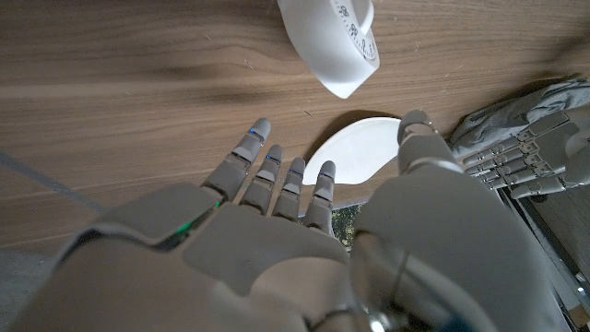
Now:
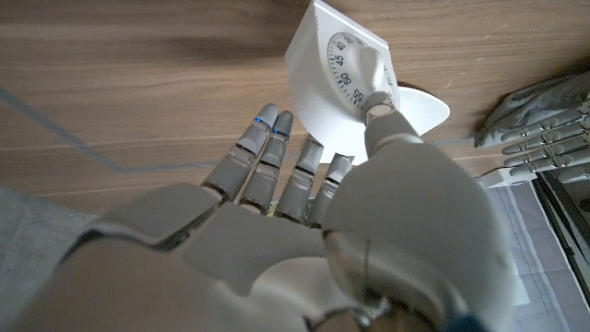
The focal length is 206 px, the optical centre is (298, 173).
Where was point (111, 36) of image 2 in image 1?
[113, 91]
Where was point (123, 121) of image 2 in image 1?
[114, 164]
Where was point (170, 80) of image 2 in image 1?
[168, 125]
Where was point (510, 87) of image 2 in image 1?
[467, 110]
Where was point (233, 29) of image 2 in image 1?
[234, 79]
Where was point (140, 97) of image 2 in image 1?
[136, 141]
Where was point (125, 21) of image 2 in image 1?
[130, 78]
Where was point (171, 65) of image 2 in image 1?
[171, 112]
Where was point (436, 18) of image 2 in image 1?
[407, 64]
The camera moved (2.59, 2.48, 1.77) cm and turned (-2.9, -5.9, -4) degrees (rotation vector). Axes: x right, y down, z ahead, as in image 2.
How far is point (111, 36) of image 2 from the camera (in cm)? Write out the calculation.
Same point in image 1: (113, 91)
Lens distortion: small, but non-square pixels can throw off triangulation
Depth ≈ 20.0 cm
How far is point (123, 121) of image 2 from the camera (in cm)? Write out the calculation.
Same point in image 1: (114, 164)
Lens distortion: small
Corrected for the turn = (114, 164) rotated by (2.9, 5.9, 4) degrees = (150, 143)
Disparity in x = 150 − 123 = 27 px
Pixels from centre = 150 − 298 = -148 px
Depth = (focal length × move right − pixels from centre × move ahead) / disparity = (206 × 2.59 − (-148) × 1.77) / 27 = (533.54 − (-261.96)) / 27 = 795.5 / 27 = 29.5 cm
